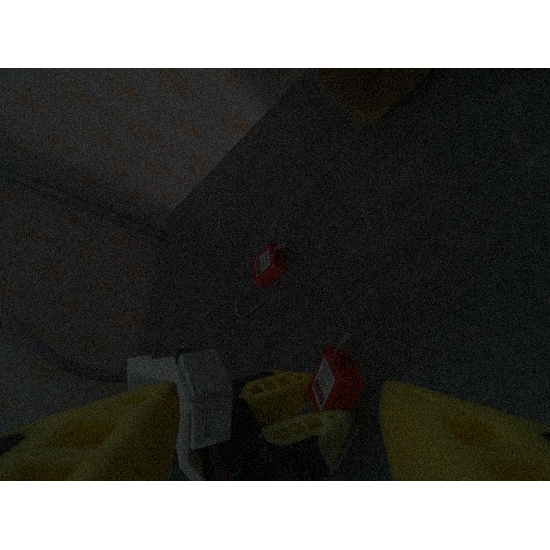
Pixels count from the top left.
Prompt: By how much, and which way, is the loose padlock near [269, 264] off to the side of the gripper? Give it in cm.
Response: Looks like 1.2 cm to the left.

